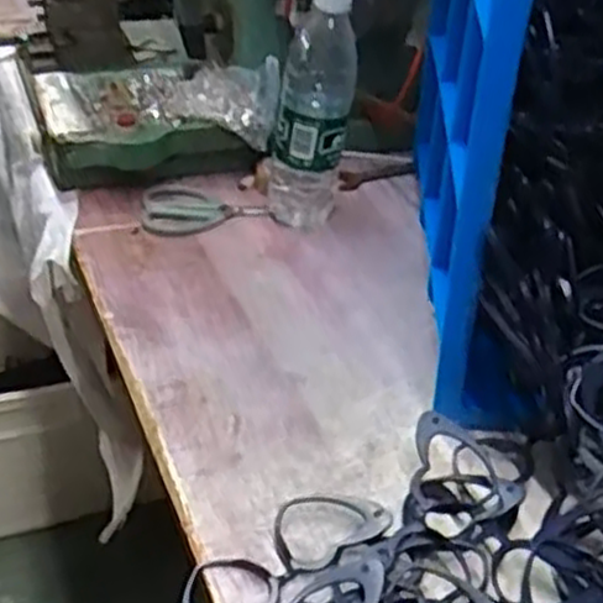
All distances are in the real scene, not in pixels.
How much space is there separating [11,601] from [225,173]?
0.800 metres

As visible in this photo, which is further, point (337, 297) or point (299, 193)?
point (299, 193)

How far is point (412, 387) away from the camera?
0.716 m

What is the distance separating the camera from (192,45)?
3.342 feet

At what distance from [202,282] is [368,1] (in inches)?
12.95

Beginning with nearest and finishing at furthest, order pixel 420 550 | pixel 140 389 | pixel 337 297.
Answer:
pixel 420 550, pixel 140 389, pixel 337 297

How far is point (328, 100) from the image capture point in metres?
0.850

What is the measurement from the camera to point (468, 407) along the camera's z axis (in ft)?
2.206

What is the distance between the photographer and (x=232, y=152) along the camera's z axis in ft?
3.060

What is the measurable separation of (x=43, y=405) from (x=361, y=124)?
638 mm

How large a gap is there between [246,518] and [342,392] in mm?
150

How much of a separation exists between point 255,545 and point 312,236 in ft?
1.279

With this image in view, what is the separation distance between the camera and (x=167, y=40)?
1.114 meters

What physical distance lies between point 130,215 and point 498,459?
44.0cm

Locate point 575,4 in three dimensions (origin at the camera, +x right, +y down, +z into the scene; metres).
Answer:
(0.188, -0.204, 0.623)

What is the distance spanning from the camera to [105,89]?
3.109ft

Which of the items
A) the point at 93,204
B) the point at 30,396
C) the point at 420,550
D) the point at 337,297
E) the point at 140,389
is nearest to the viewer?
the point at 420,550

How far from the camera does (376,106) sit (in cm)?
99.5

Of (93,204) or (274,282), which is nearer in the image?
(274,282)

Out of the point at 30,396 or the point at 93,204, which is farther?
the point at 30,396

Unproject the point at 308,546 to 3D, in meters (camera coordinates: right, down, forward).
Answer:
(0.004, 0.160, 0.581)

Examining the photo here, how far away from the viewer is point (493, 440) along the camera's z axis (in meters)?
0.643

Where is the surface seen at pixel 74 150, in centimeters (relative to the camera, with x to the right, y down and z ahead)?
(-21.4, -14.2, 88.0)
